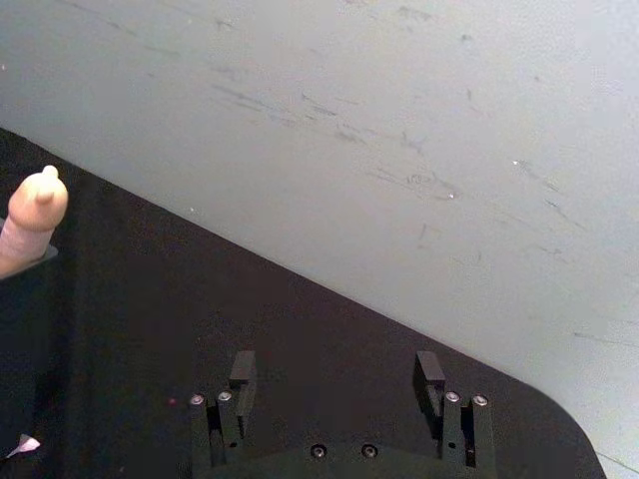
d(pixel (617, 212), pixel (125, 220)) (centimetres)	48.4
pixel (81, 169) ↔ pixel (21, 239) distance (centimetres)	39.1
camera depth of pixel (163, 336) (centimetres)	31.9
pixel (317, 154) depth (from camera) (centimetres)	40.9
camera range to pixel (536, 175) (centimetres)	35.7
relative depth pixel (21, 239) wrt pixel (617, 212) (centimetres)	-20.3
